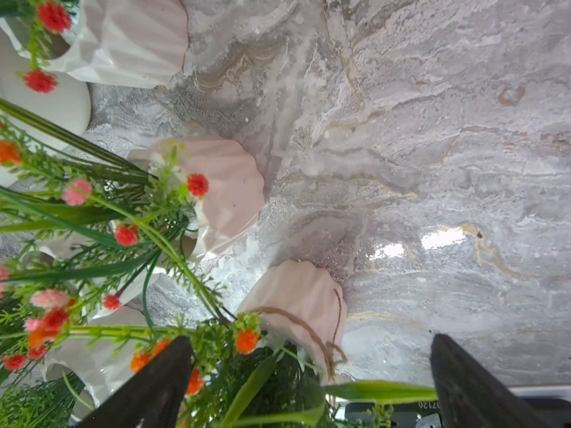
Estimate the real-world distance between the spot at (50, 235) and the spot at (258, 189).
(A) 0.412 m
(B) 0.233 m
(C) 0.074 m
(D) 0.131 m
(D)
Estimate the real-world distance between the spot at (488, 307) and the spot at (540, 181).
(A) 0.100 m
(B) 0.024 m
(C) 0.049 m
(D) 0.012 m
(A)
Estimate the real-world distance between the spot at (415, 93) and the spot at (556, 393).
(A) 0.975 m
(B) 0.258 m
(C) 0.133 m
(D) 0.501 m
(B)
